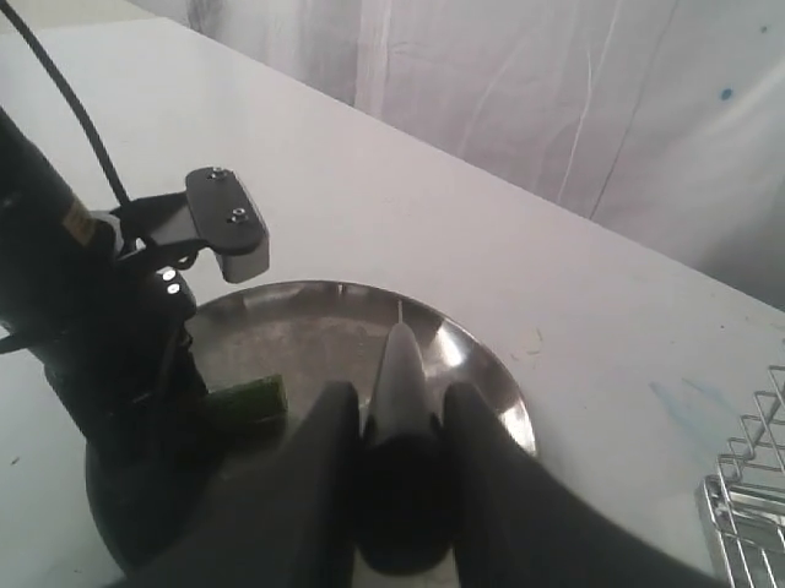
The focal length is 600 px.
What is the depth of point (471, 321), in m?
0.489
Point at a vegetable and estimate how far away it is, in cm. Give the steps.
Pixel: (252, 402)
Edge pixels: (209, 417), (285, 398)
Apparent span = sqrt((285 - 209)^2 + (417 - 398)^2) = 78 px
Actual span ≈ 4.4 cm
Depth = focal length * actual span / apparent span = 600 * 4.4 / 78 = 33.8 cm
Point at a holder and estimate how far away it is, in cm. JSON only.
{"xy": [748, 516], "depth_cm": 38.5}
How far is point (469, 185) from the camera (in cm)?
67.8
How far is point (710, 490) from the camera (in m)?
0.394
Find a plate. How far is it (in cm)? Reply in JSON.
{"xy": [320, 324], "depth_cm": 44.4}
